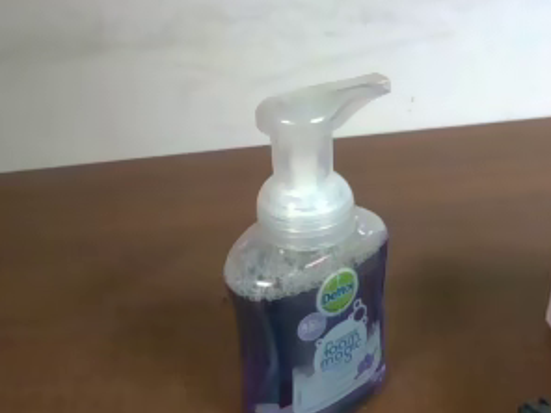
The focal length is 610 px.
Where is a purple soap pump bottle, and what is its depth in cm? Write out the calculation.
Location: (306, 261)
Edges: (230, 254), (384, 257)
Span in the image = sqrt((384 - 230)^2 + (257 - 254)^2) = 154 px
True span ≈ 7.0 cm
Distance = focal length * true span / span in the image = 610 * 7.0 / 154 = 27.7 cm
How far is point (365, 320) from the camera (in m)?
0.285
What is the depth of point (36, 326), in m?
0.412
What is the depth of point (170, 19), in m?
0.572
